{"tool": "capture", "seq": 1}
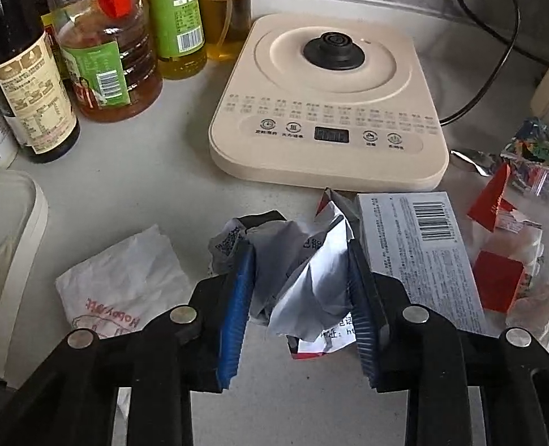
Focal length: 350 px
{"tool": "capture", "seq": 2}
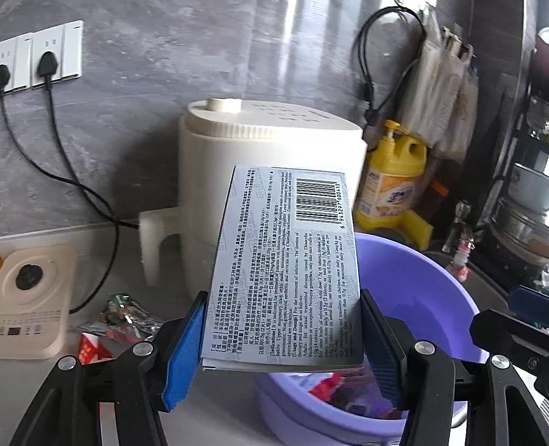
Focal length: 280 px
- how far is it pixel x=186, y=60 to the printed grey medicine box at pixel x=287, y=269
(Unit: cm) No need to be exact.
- 38 centimeters.
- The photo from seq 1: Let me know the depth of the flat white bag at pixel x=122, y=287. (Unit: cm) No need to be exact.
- 18 centimeters.
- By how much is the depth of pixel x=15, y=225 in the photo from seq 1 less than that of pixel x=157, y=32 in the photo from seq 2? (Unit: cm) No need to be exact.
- 11 centimeters.
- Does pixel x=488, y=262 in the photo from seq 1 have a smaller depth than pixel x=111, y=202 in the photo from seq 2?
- Yes.
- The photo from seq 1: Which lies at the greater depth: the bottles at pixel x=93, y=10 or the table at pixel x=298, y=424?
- The bottles.
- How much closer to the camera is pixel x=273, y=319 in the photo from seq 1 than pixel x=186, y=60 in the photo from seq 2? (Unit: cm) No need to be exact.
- 23 centimeters.
